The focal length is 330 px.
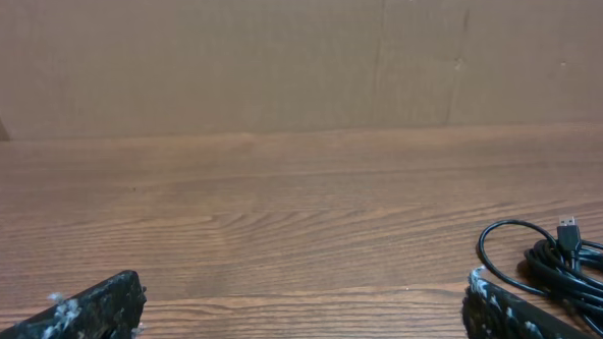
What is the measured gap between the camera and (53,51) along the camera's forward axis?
55.0 cm

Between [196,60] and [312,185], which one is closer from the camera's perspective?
[312,185]

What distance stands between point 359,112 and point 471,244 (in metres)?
0.337

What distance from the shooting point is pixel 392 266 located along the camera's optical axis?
0.322m

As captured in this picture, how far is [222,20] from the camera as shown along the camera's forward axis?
1.754ft

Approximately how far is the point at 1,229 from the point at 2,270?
0.084 m

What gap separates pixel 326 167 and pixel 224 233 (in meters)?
0.193

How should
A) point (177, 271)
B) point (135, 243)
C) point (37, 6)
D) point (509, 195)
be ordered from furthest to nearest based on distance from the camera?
point (37, 6)
point (509, 195)
point (135, 243)
point (177, 271)

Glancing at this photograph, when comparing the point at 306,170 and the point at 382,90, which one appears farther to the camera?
the point at 382,90

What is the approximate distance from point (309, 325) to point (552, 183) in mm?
396

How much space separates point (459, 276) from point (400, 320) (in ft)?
0.267

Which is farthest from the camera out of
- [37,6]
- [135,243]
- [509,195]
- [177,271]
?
[37,6]

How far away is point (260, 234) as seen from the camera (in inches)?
14.54

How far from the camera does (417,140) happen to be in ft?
1.876

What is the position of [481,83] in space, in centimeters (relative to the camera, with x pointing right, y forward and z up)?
(33.0, 59.9, 15.7)

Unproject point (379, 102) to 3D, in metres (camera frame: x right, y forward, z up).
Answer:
(0.144, 0.609, 0.124)

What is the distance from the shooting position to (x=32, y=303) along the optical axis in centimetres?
29.5

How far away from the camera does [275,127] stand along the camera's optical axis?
62.5 centimetres

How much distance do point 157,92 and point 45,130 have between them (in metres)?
0.230

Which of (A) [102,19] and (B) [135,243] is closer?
(B) [135,243]

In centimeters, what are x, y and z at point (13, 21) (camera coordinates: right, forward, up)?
(-45.1, 52.8, 23.2)

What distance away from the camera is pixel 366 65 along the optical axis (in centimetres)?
57.7

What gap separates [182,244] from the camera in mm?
357
